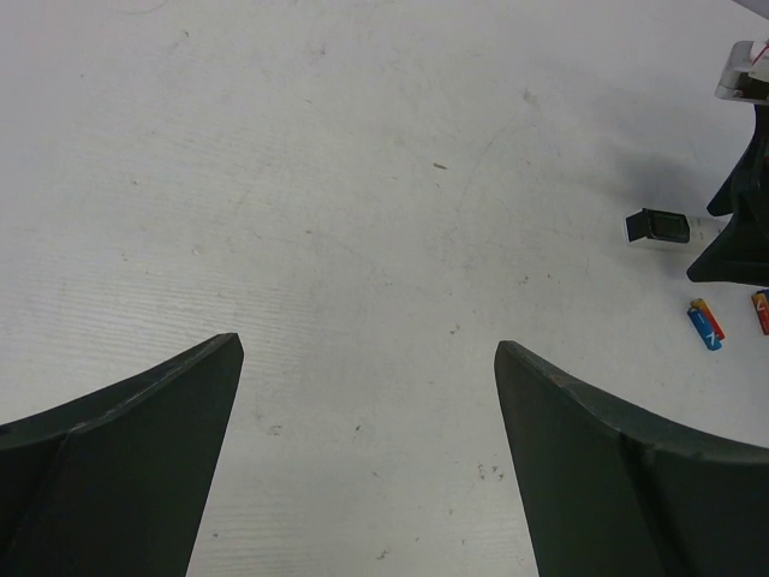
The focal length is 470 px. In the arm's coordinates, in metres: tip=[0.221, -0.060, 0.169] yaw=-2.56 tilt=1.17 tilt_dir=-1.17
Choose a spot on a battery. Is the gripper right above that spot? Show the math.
Battery: pixel (698, 317)
Spot straight below the gripper: (278, 380)
Error right in the picture ~ 0.384 m
Error up in the picture ~ 0.069 m
Picture right, in the arm's axes = (cos(yaw), sin(yaw)) = (cos(-2.56), sin(-2.56)) = (-0.836, -0.549)
Picture up, in the arm's axes = (-sin(yaw), cos(yaw)) = (0.549, -0.836)
Move = error right * picture right + error up * picture up = 0.384 * (-0.836, -0.549) + 0.069 * (0.549, -0.836) = (-0.283, -0.269) m
Goal = tip + move = (0.221, -0.060) + (-0.283, -0.269) = (-0.062, -0.329) m
Length of the move = sqrt((-0.283)**2 + (-0.269)**2) = 0.390 m
Lined up (within 0.02 m)? 0.390 >= 0.02, so no
